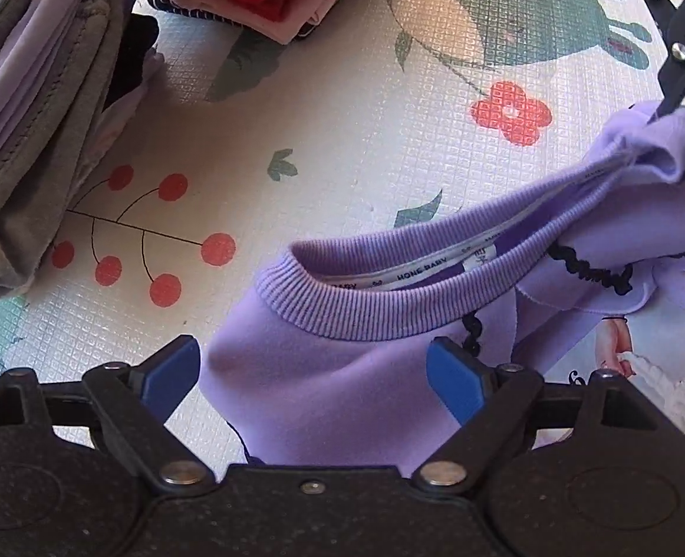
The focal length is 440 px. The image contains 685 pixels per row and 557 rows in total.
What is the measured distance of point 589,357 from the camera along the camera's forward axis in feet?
0.621

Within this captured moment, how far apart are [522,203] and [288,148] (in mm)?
188

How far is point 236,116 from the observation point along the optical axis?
1.000 feet

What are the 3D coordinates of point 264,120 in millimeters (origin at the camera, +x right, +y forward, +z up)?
(-56, 300, 114)

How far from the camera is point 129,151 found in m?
0.307

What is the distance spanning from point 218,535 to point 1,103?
240mm

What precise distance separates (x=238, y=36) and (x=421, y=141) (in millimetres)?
194

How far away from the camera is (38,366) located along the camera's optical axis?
10.32 inches

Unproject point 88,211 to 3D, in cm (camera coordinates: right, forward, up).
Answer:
(-19.6, 29.5, 4.9)

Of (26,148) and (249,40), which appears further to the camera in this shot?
(249,40)

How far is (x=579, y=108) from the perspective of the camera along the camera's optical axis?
0.909 feet

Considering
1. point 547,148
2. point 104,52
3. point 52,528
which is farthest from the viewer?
point 547,148

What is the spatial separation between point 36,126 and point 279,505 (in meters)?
0.252

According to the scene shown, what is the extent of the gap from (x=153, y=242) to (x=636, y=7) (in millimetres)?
498

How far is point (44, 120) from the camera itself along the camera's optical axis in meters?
0.203

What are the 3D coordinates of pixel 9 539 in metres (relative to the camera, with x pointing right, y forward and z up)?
(-0.042, 0.037, -0.036)

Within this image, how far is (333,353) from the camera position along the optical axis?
0.153 m

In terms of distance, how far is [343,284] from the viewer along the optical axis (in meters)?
0.163

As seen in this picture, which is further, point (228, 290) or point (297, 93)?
point (297, 93)

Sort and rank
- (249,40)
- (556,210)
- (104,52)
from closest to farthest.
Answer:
(556,210)
(104,52)
(249,40)

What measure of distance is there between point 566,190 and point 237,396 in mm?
141

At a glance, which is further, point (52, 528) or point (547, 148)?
point (547, 148)

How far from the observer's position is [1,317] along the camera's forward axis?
27.8 centimetres
